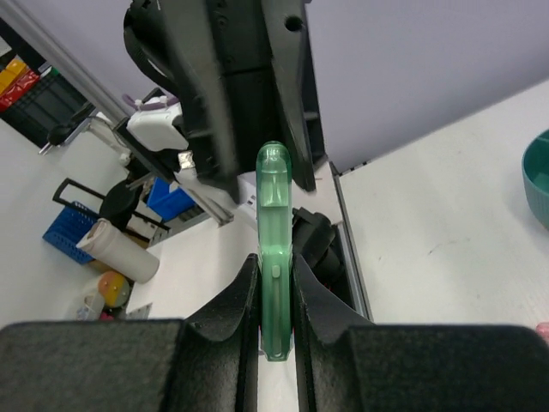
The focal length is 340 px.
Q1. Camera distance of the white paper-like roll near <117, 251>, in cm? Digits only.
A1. 80.6

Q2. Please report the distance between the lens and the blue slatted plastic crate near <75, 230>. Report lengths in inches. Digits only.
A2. 90.9

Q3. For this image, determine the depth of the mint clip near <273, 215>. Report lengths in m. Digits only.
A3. 0.119

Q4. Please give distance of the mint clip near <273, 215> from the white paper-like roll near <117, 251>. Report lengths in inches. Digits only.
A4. 31.3

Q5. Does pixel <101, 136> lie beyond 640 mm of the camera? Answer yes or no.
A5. Yes

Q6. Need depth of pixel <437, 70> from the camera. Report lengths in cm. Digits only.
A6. 64.1

